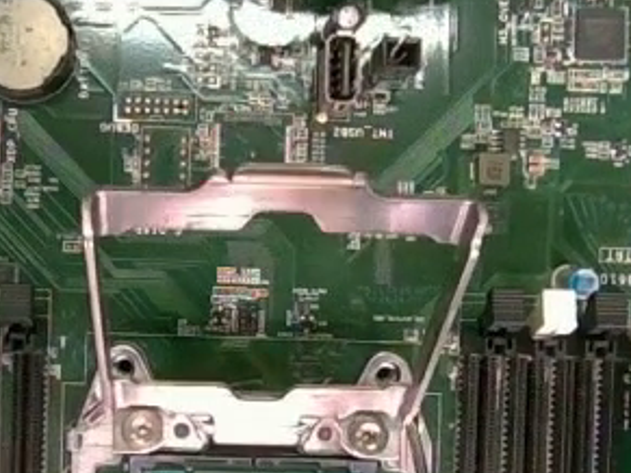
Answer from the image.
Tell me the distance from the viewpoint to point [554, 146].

195 millimetres

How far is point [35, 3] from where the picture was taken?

176 millimetres

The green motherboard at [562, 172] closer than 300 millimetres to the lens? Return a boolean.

true

